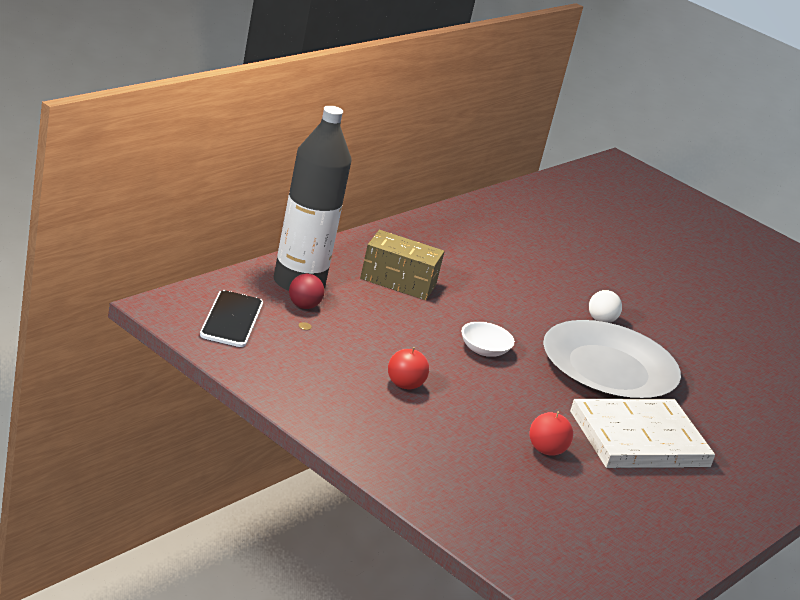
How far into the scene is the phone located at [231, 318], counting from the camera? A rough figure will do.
Looks like 241 centimeters.

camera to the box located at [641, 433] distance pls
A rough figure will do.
Roughly 234 centimeters from the viewpoint.

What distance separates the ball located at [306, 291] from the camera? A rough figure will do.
About 246 centimeters from the camera.

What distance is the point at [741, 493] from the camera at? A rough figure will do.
Roughly 229 centimeters from the viewpoint.

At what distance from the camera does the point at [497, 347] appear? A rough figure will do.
Approximately 251 centimeters.

